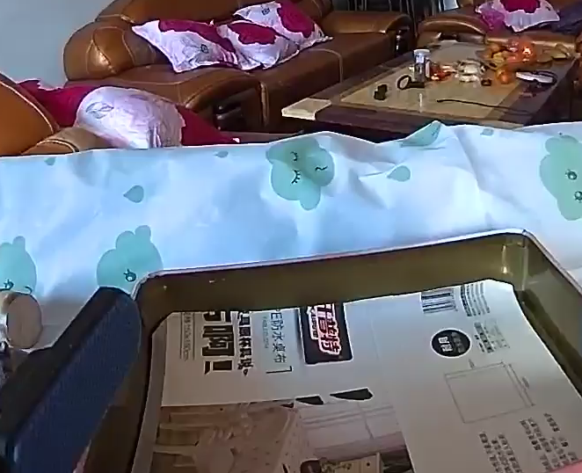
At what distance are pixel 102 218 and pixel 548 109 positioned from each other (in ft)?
5.641

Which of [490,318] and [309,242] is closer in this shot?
[490,318]

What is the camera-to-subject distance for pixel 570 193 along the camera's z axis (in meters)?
0.309

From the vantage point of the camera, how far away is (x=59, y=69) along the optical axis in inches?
98.00

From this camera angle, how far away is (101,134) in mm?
1296

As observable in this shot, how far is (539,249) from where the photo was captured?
0.805 ft

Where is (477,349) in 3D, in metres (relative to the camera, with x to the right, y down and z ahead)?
(0.091, 0.059, 0.255)

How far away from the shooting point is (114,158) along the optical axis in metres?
0.363

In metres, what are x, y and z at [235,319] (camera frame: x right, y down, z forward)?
(-0.030, 0.044, 0.283)

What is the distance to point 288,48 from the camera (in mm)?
2744

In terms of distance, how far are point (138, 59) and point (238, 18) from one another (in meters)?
0.755

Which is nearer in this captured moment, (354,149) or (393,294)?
(393,294)

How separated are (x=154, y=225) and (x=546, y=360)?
238 millimetres

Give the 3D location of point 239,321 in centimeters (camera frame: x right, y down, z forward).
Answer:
(-2.7, 4.5, 28.2)

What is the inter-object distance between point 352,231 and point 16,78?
8.264 ft

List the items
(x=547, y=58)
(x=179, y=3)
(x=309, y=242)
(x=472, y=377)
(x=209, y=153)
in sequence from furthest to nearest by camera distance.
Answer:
(x=179, y=3)
(x=547, y=58)
(x=209, y=153)
(x=309, y=242)
(x=472, y=377)

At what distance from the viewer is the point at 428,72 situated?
1904 mm

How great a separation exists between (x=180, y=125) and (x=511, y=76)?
123.5 cm

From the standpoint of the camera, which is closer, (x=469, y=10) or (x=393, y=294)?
(x=393, y=294)

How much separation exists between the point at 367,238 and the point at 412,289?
0.047m

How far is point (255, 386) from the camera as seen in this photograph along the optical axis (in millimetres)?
253

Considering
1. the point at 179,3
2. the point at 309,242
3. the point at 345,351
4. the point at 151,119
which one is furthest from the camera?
the point at 179,3

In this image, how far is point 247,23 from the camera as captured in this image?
2.735m
